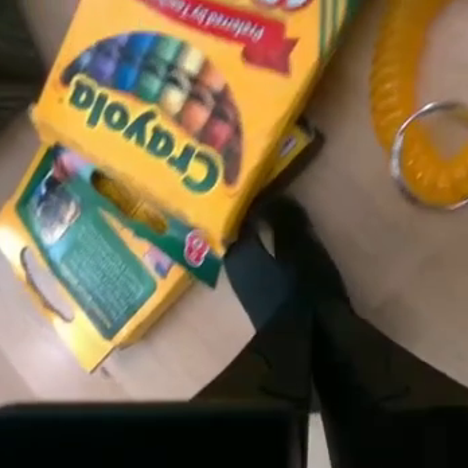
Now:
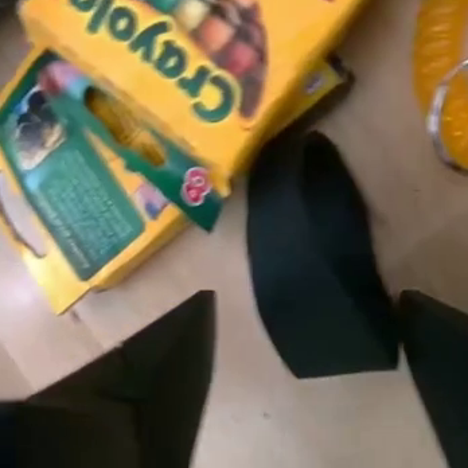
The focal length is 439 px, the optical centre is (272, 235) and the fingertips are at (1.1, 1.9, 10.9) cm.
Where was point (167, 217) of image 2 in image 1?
[174, 276]
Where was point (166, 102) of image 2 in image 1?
[160, 179]
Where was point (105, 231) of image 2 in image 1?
[122, 293]
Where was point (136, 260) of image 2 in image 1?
[152, 317]
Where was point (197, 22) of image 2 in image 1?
[178, 107]
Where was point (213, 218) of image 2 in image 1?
[214, 275]
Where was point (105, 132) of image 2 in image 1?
[112, 207]
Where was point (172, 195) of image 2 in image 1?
[177, 257]
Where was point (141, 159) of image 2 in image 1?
[146, 227]
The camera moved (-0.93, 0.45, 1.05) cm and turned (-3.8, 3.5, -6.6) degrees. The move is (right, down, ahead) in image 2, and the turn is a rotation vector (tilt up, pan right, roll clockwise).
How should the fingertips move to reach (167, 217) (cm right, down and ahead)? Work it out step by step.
In image 1: (174, 276)
Lens distortion: small
Without the rotation = (174, 276) rotated by (3.8, -3.5, 6.6) degrees = (143, 234)
Disparity in x = 143 - 167 = -24 px
Pixels from centre = 143 - 272 = -129 px
Depth = (focal length * move right - pixels from centre * move ahead) / disparity = (439 * (-0.93) - (-129) * 1.05) / (-24) = (-408.27 - (-135.45)) / (-24) = -272.82 / (-24) = 11.4 cm
Right of the camera = (x - centre x) * depth / focal length = (167 - 272) * 11.4 / 439 = -2.7 cm
Down from the camera = (y - centre y) * depth / focal length = (217 - 235) * 11.4 / 439 = -0.5 cm
Offset = (right, down, depth) - fingertips = (-2.7, -0.5, 11.4) - (1.1, 1.9, 10.9) = (-3.8, -2.4, 0.5) cm
Between the fingers? no
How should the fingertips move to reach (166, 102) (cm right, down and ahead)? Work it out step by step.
In image 1: (160, 179)
Lens distortion: small
Without the rotation = (160, 179) rotated by (3.8, -3.5, 6.6) degrees = (139, 133)
Disparity in y = 133 - 102 = 31 px
Pixels from centre = 133 - 235 = -102 px
Depth = (focal length * move down - pixels from centre * move ahead) / disparity = (439 * 0.45 - (-102) * 1.05) / 31 = (197.55 - (-107.1)) / 31 = 304.65 / 31 = 9.8 cm
Right of the camera = (x - centre x) * depth / focal length = (166 - 272) * 9.8 / 439 = -2.4 cm
Down from the camera = (y - centre y) * depth / focal length = (102 - 235) * 9.8 / 439 = -3.0 cm
Offset = (right, down, depth) - fingertips = (-2.4, -3.0, 9.8) - (1.1, 1.9, 10.9) = (-3.5, -4.9, -1.1) cm
Between the fingers? no
